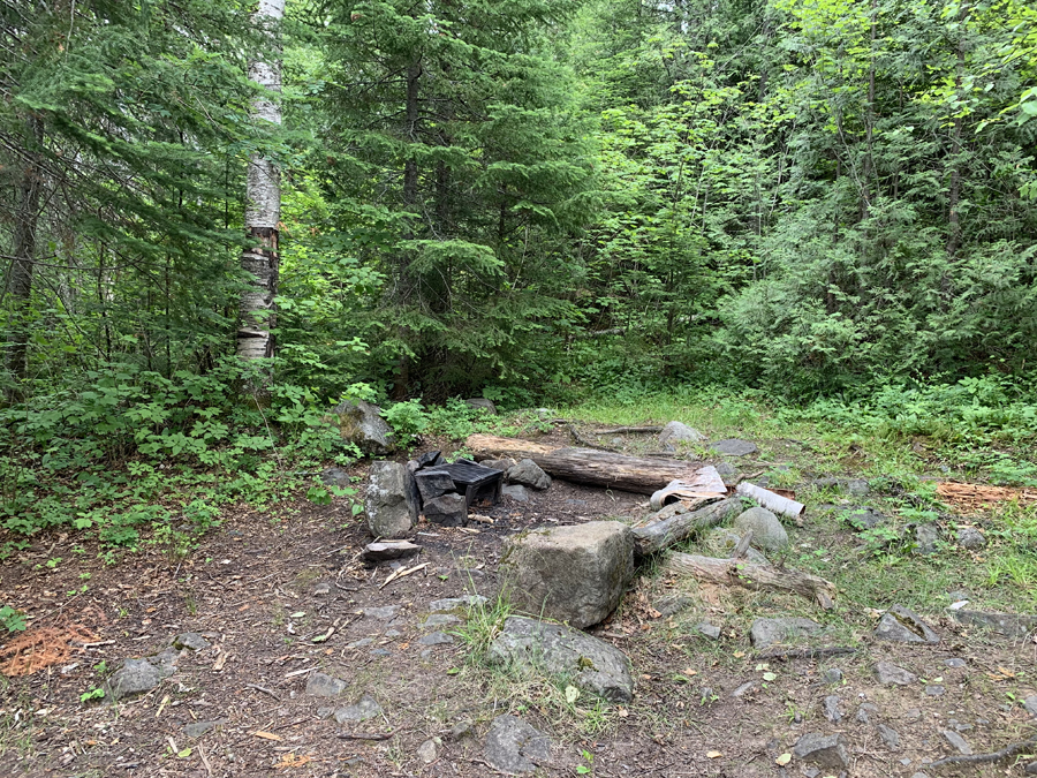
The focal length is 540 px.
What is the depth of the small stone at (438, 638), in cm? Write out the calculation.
Edge pixels: (419, 640), (453, 637)
Real size ≈ 20.6 cm
Size in the image = √((453 − 419)² + (640 − 637)²) = 34 px
Depth = focal length × real size / size in the image = 540 × 20.6 / 34 = 327.2 cm
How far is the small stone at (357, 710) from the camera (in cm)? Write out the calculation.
Edge pixels: (337, 721), (377, 702)
Real size ≈ 21.7 cm
Size in the image = √((377 − 337)² + (721 − 702)²) = 44 px
Depth = focal length × real size / size in the image = 540 × 21.7 / 44 = 266.3 cm
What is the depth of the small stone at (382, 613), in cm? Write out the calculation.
Edge pixels: (363, 612), (400, 609)
Real size ≈ 24.3 cm
Size in the image = √((400 − 363)² + (612 − 609)²) = 37 px
Depth = focal length × real size / size in the image = 540 × 24.3 / 37 = 354.6 cm
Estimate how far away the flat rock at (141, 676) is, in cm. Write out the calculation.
Edge pixels: (108, 684), (175, 667)
Real size ≈ 35.9 cm
Size in the image = √((175 − 108)² + (684 − 667)²) = 69 px
Depth = focal length × real size / size in the image = 540 × 35.9 / 69 = 281.0 cm
